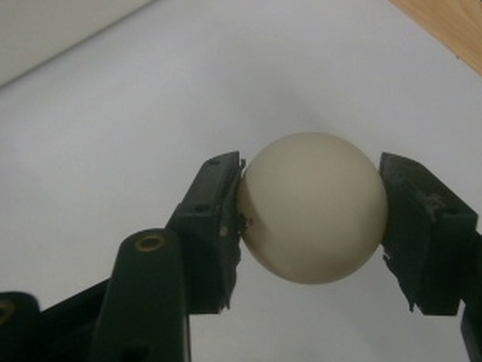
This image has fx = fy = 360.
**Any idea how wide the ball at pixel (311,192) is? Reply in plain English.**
The width of the ball at pixel (311,192) is 3.6 centimetres.

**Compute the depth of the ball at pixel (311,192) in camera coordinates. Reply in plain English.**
The ball at pixel (311,192) sits 8.8 centimetres from the camera.

